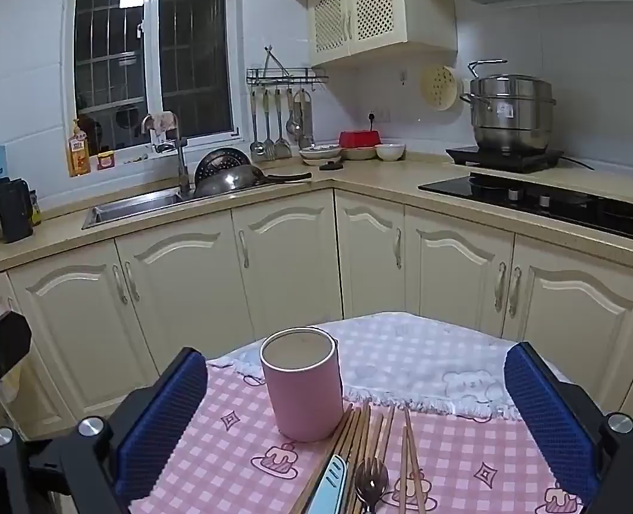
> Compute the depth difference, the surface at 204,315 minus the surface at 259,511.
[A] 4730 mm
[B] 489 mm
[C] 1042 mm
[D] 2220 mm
C
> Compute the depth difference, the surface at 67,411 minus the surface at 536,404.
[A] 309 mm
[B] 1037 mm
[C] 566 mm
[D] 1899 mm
B
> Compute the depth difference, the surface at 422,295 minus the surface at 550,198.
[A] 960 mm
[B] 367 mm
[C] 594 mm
B
